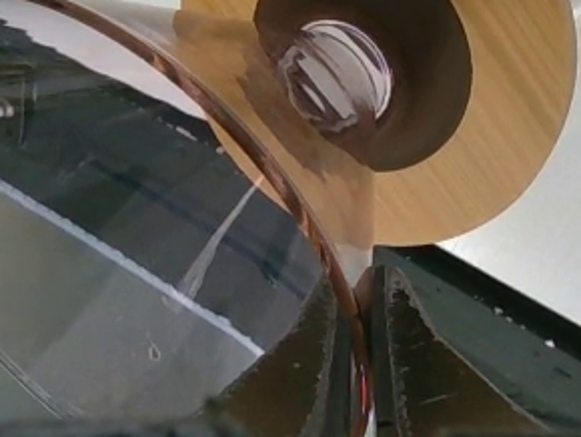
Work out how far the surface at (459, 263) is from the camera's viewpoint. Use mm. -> Its depth is about 415 millimeters.
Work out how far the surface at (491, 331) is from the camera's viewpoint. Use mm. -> Its depth is about 422 millimeters.
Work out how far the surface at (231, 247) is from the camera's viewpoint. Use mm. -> Its depth is about 192 millimeters.
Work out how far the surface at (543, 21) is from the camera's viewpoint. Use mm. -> Its depth is about 188 millimeters.
